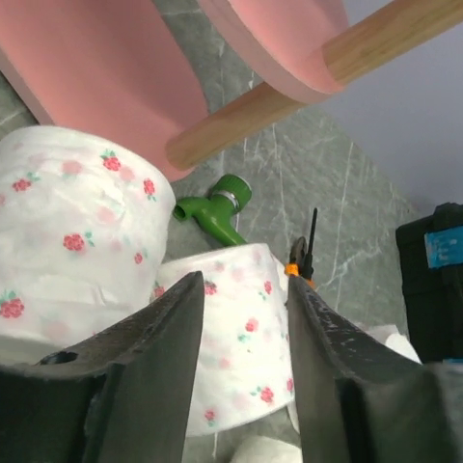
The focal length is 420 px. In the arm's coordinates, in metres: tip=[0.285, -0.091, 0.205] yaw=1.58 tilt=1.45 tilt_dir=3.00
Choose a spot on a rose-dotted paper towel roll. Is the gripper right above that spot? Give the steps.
Rose-dotted paper towel roll: at (241, 390)
Spot straight below the gripper: (14, 353)
Offset right in the image ≈ 0.105 m
Offset up in the image ≈ -0.017 m
Image right, in the arm's axes = (cos(yaw), sin(yaw)) = (cos(1.58), sin(1.58)) = (-0.009, 1.000)
Image up, in the arm's axes = (-sin(yaw), cos(yaw)) = (-1.000, -0.009)
Move = offset right · image right + offset up · image up = 0.105 · (-0.009, 1.000) + (-0.017) · (-1.000, -0.009) = (0.016, 0.105) m
New position = tip + move = (0.285, -0.091) + (0.016, 0.105) = (0.301, 0.014) m
Distance to move = √(0.016² + 0.105²) = 0.106 m
Lined up (within 0.02 m)? 0.106 ≥ 0.02, so no
